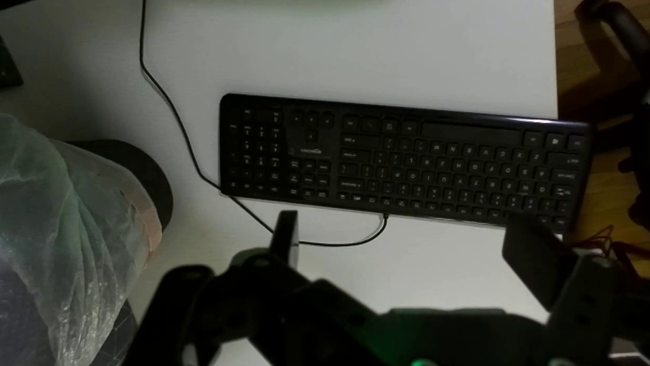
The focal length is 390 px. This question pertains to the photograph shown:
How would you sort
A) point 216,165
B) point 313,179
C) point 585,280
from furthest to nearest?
point 216,165 > point 313,179 > point 585,280

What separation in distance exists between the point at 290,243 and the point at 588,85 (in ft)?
4.201

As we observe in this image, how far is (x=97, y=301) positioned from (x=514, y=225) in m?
0.363

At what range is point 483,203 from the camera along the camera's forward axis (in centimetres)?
47.1

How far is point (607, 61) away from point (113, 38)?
1222 mm

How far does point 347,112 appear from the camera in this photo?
472 mm

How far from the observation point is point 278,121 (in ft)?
1.594

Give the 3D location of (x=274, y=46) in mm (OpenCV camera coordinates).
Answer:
(-61, -166, 471)

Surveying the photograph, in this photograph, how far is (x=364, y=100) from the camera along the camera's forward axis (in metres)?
0.474

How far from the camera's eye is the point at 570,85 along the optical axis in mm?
1117

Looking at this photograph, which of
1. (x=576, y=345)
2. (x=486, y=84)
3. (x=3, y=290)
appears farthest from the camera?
(x=486, y=84)

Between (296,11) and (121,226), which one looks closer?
(121,226)

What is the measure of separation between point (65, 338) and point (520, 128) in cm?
49.7

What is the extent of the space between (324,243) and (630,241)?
4.016 ft

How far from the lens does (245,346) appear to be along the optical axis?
0.646m

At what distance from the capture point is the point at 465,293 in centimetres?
54.2

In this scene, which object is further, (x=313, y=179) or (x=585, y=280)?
(x=313, y=179)

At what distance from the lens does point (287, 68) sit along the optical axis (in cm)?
47.7

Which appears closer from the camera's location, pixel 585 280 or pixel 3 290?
pixel 585 280

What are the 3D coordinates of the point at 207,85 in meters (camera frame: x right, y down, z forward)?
(-0.153, -0.127, 0.502)

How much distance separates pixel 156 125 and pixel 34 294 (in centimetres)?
29.0

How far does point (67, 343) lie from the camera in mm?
324

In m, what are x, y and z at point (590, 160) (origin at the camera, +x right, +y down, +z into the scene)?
(0.306, -0.026, 0.444)
